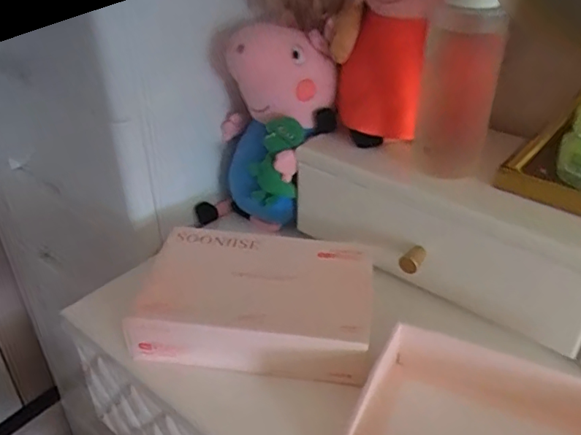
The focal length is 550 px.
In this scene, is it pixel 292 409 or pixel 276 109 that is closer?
pixel 292 409

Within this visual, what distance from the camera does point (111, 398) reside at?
1.844 ft

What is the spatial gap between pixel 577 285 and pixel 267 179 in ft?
1.007

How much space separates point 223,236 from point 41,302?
64.5 centimetres

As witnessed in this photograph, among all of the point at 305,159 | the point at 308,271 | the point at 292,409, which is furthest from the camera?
the point at 305,159

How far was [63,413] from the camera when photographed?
1194 mm

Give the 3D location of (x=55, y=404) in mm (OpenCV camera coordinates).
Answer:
(-507, 405, 1190)

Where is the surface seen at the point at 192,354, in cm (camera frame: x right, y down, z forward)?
(-8.4, 11.7, 47.0)

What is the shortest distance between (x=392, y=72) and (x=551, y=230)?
0.212m

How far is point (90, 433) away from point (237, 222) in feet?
2.562

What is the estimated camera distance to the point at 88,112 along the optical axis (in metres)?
0.575

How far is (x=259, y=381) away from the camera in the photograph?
46.3cm

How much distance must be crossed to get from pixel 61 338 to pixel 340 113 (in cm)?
79.6

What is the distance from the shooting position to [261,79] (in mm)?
529

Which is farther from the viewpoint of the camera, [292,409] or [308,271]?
[308,271]

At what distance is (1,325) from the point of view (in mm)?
1126

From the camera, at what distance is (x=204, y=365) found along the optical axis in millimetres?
474

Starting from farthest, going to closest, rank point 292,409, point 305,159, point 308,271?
point 305,159 → point 308,271 → point 292,409

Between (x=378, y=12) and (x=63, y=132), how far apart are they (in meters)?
0.406

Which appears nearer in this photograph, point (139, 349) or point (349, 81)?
point (139, 349)

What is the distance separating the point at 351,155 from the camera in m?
0.553

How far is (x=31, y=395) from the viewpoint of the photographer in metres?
1.184

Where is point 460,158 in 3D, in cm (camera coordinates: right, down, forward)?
(15.6, -5.4, 50.7)
